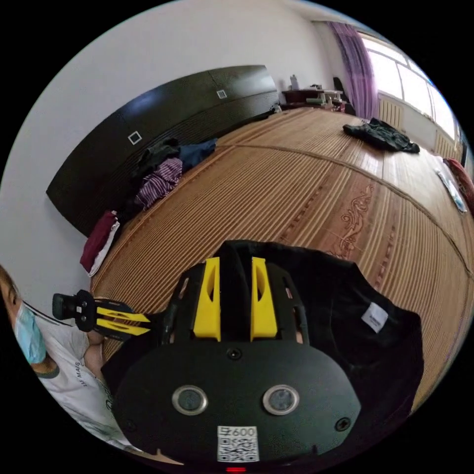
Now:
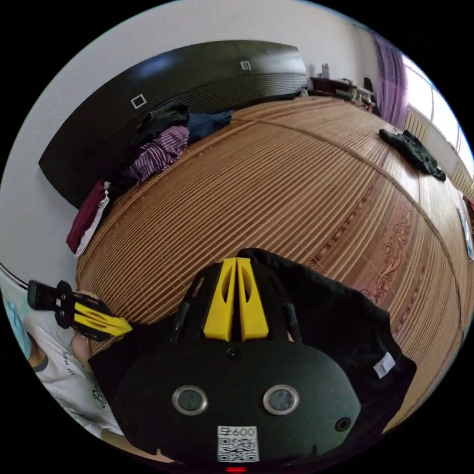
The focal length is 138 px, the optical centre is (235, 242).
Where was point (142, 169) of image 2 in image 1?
[147, 196]
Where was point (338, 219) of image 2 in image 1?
[299, 206]
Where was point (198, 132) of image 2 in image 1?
[189, 161]
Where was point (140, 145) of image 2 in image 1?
[143, 177]
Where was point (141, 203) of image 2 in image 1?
[149, 223]
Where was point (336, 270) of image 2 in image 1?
[300, 241]
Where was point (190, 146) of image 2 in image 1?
[185, 174]
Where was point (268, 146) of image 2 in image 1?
[245, 165]
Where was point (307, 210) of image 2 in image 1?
[274, 205]
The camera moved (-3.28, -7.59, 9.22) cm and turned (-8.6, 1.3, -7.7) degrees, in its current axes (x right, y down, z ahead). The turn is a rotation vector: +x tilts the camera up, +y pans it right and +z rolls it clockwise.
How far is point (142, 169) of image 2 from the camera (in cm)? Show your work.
Match in image 1: (147, 196)
Lens distortion: too large to triangulate
Estimated depth ≈ 48.7 cm
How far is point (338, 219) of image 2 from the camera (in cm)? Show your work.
Match in image 1: (299, 206)
Lens distortion: too large to triangulate
Estimated depth ≈ 23.2 cm
